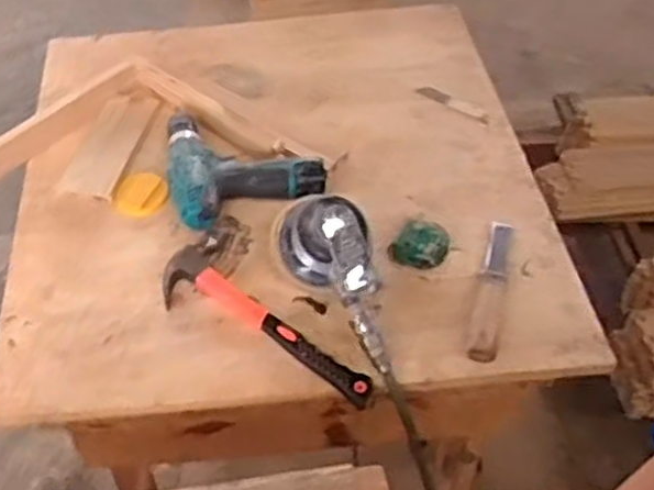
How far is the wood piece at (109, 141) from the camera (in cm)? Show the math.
Edges: (138, 94), (81, 197)
Actual size ≈ 15.9 cm
Apparent size = √((138 - 81)² + (197 - 94)²) = 118 px
Focal length ≈ 790 px
Distance from the camera = focal length · actual size / apparent size = 790 · 15.9 / 118 = 106.4 cm
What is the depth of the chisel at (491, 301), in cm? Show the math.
Edges: (502, 223), (477, 362)
Actual size ≈ 15.8 cm
Apparent size = √((502 - 477)² + (362 - 223)²) = 141 px
Distance from the camera = focal length · actual size / apparent size = 790 · 15.8 / 141 = 88.5 cm
